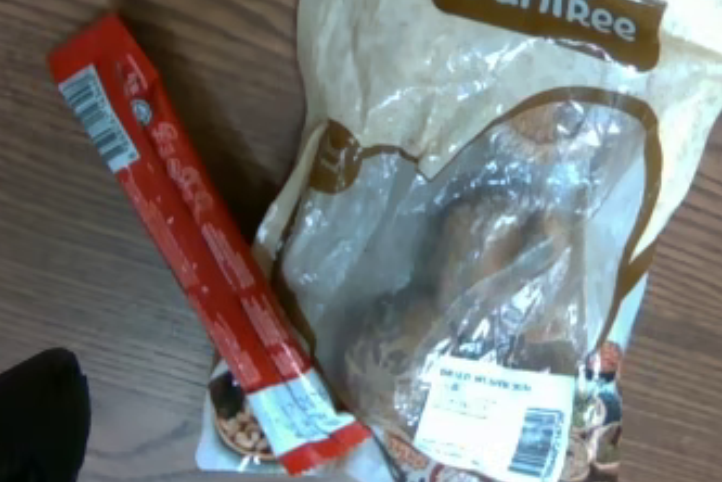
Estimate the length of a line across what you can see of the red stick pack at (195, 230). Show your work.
Physical span ≈ 15.7 cm
Endpoints: (80, 33), (329, 461)
Span in the image = √((329 - 80)² + (461 - 33)²) = 495 px
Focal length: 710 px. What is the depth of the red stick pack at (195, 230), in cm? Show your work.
Depth = focal length × physical span / span in the image = 710 × 15.7 / 495 = 22.5 cm
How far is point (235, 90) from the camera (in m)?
0.23
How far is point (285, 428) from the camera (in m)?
0.23
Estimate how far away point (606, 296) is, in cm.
23.5
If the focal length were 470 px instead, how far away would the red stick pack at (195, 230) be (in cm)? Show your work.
Depth = focal length × physical span / span in the image = 470 × 15.7 / 495 = 14.9 cm
